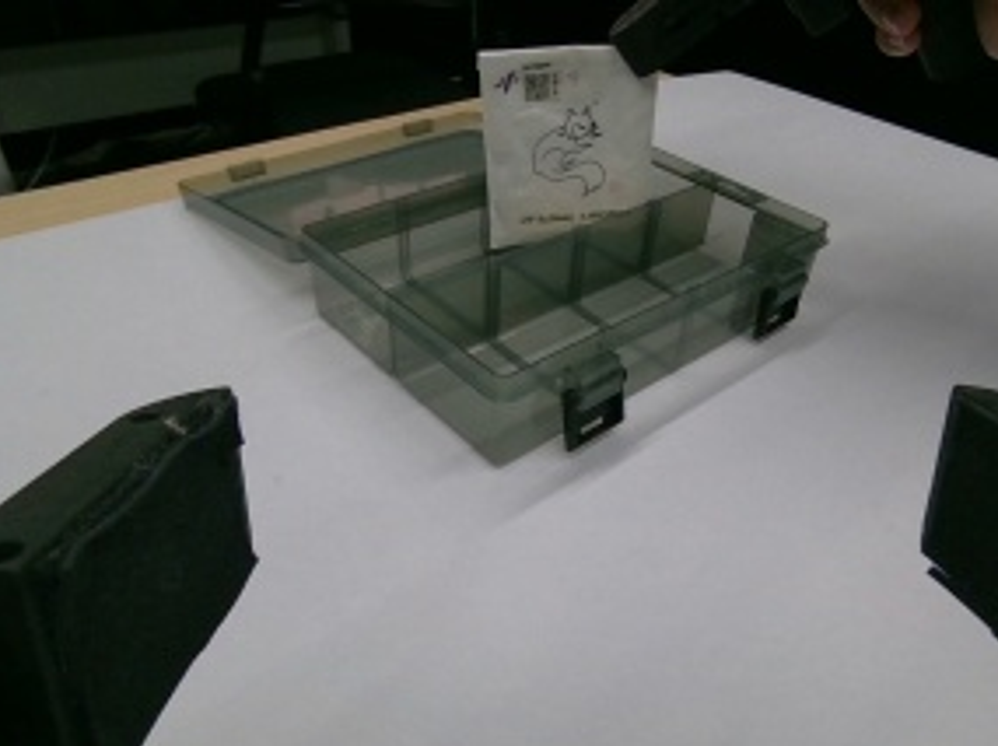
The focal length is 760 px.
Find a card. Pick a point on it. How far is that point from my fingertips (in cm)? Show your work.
Where the fingertips would meet: pixel (607, 434), depth ≈ 11.2 cm
Card: pixel (569, 145), depth ≈ 33.7 cm
Ahead = object depth - fingertip depth = 33.7 - 11.2 = 22.5 cm
Right of the fingertips ≈ 0.3 cm
Down from the fingertips ≈ -12.4 cm
Straight-line distance = √(ahead² + right² + down²) = √(22.5² + 0.3² + (-12.4)²) = 25.7 cm
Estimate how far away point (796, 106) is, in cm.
61.5
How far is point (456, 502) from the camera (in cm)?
25.5
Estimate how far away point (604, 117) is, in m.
0.334
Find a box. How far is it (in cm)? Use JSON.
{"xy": [569, 295], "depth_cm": 34.7}
